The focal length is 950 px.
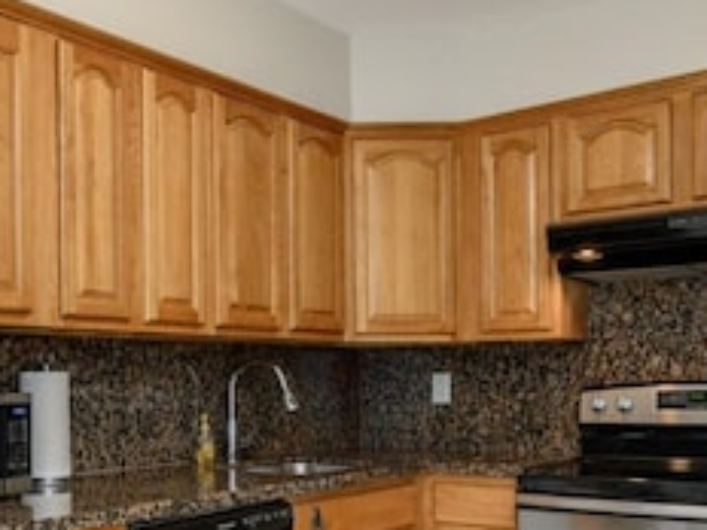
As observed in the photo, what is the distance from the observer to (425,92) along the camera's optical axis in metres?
3.73

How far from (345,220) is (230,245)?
0.69 m

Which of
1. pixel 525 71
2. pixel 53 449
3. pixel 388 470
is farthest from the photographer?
pixel 525 71

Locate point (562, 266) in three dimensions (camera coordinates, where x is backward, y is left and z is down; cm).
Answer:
(-341, -68, 2)

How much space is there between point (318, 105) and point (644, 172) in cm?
110

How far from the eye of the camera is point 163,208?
8.84ft

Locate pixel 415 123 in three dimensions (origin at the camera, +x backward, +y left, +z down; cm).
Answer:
(-365, -20, -50)

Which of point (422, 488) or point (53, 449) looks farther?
point (422, 488)

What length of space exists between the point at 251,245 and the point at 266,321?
25 cm

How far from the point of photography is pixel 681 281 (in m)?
3.50

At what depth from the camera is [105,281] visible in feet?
8.11

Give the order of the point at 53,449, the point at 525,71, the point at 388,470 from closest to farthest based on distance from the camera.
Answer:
1. the point at 53,449
2. the point at 388,470
3. the point at 525,71

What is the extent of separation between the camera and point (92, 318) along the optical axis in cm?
243

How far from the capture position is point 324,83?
3563mm

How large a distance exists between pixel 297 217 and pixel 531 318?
2.90 ft

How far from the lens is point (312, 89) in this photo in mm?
3483

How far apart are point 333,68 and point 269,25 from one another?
0.39 m

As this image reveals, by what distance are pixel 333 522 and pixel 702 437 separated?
131 cm

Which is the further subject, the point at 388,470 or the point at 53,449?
the point at 388,470

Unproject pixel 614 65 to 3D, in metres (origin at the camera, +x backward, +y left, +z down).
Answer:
(-3.47, -0.83, -0.64)

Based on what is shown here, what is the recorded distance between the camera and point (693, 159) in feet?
10.7

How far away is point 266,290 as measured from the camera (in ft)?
10.1
